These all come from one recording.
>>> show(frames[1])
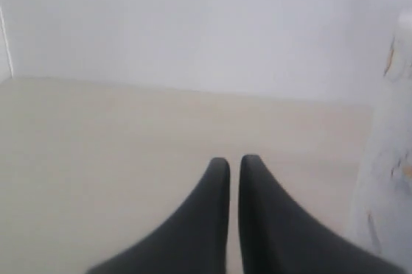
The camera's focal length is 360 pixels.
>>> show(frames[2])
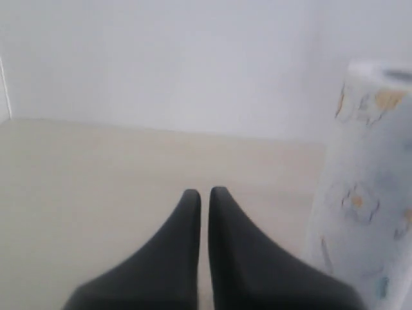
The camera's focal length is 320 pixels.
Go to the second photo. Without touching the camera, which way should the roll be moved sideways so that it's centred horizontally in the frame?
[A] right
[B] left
[B]
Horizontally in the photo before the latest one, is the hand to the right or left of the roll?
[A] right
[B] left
[B]
